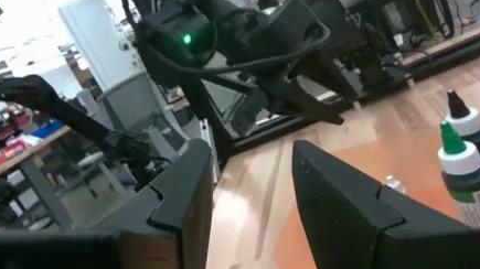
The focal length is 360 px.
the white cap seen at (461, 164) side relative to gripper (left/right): Right
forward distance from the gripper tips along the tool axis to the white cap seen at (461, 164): 5.4 inches
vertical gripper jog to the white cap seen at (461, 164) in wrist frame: Down: 3.6 inches
